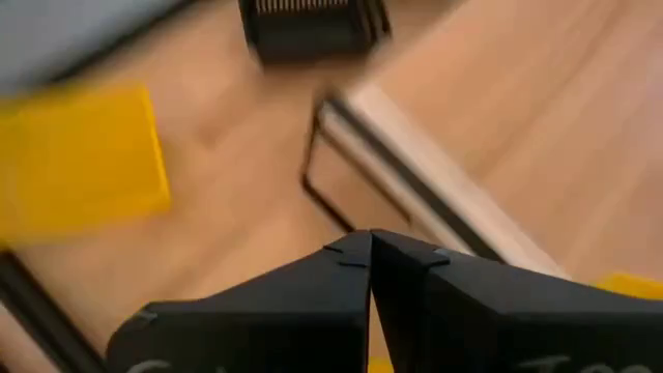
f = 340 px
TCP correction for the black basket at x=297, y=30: Left by 2.1 in and up by 3.8 in.
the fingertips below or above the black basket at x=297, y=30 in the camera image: Below.
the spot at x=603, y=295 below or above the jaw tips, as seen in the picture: Below.
